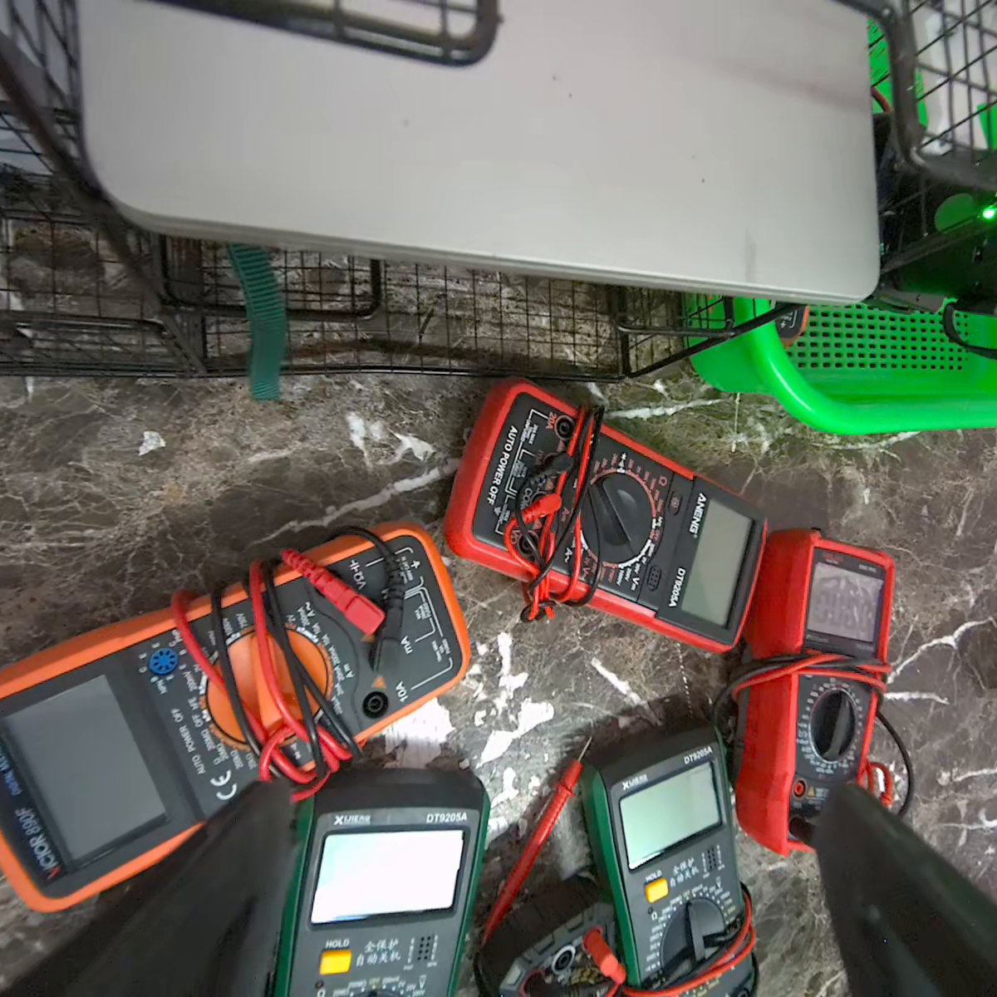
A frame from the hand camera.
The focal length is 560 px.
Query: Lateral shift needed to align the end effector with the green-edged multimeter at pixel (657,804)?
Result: Right 58 millimetres.
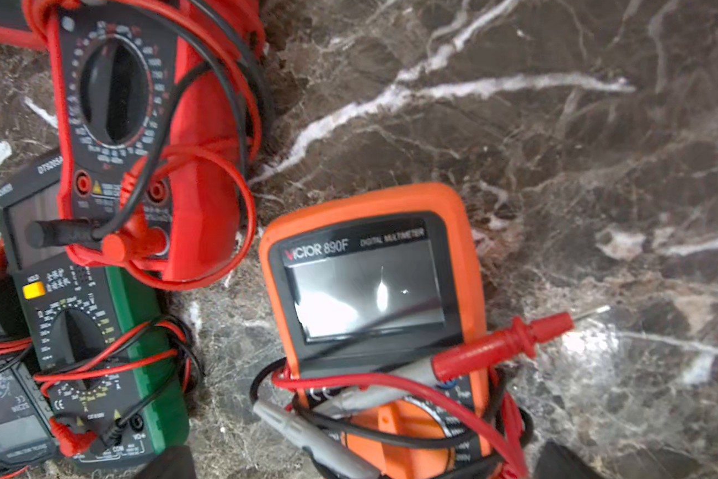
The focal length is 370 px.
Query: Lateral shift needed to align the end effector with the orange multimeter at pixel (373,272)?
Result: Right 3 millimetres.
